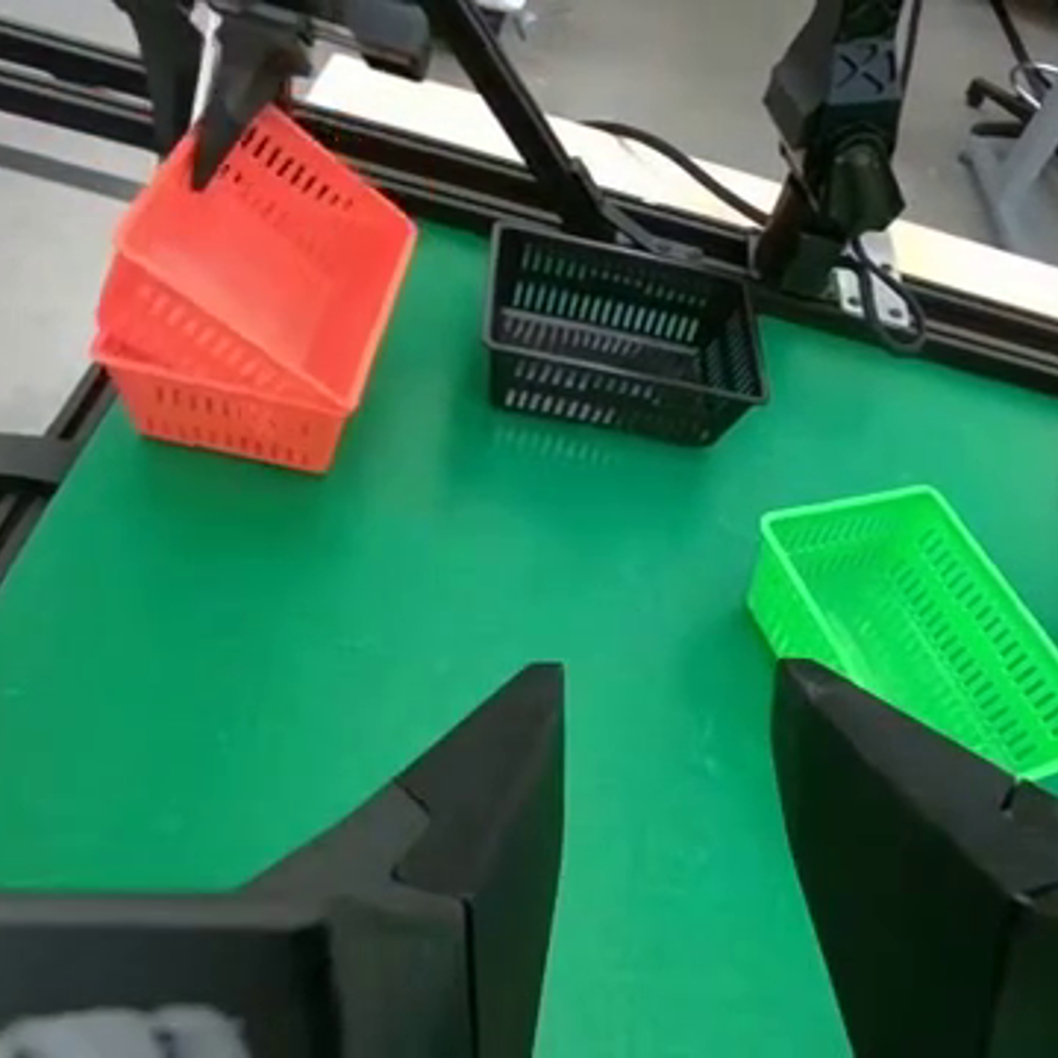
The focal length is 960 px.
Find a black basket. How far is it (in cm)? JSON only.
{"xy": [618, 327], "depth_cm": 56.7}
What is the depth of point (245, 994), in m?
0.04
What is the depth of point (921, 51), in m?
3.08
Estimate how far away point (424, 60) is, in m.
0.42
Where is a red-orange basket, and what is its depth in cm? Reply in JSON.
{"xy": [260, 263], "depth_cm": 49.3}
